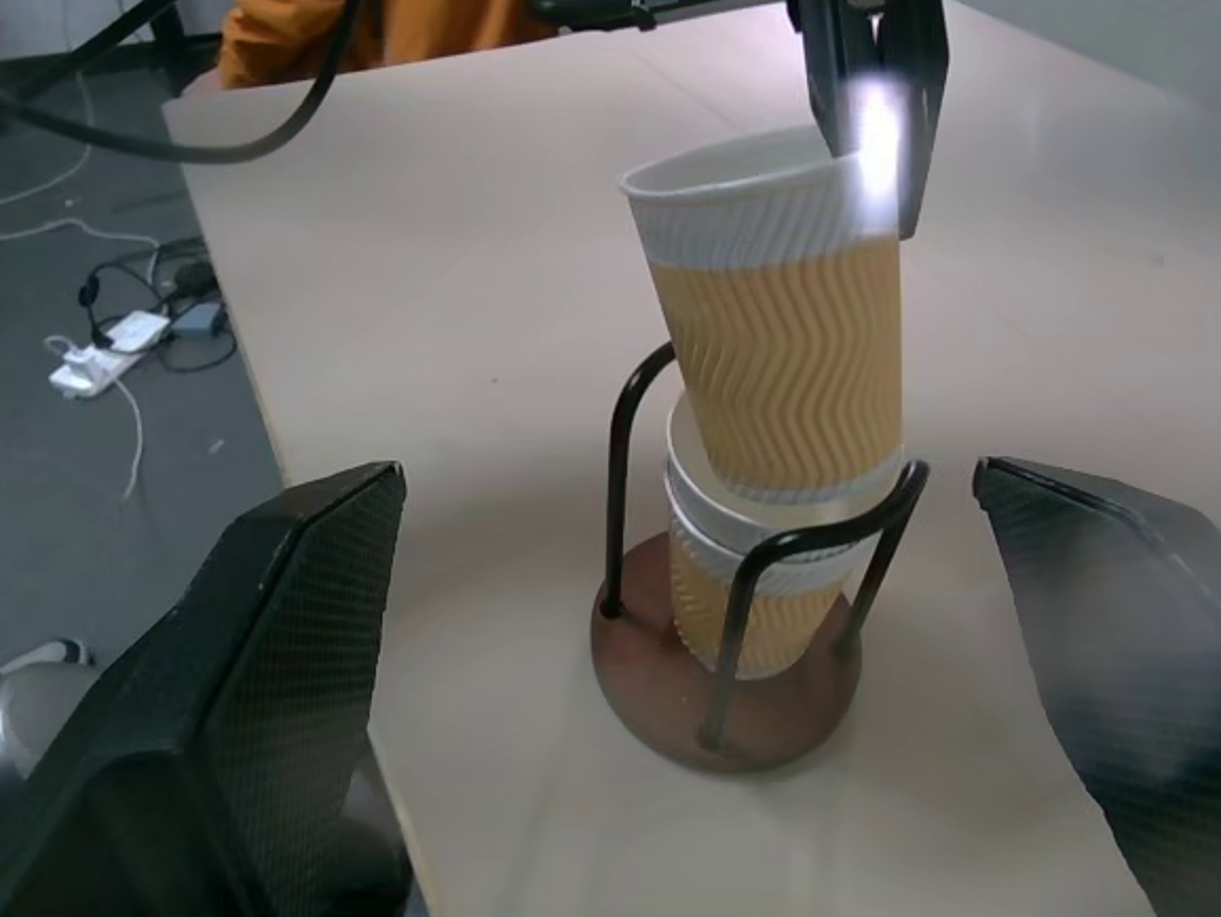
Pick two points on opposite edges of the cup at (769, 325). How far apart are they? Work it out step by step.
Physical size: about 5.8 cm
Opposite edges: (677, 354), (899, 285)
Size in the image = sqrt((899 - 677)^2 + (354 - 285)^2) = 232 px
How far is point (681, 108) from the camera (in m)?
0.691
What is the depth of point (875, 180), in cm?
18.8
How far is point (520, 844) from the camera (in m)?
0.272
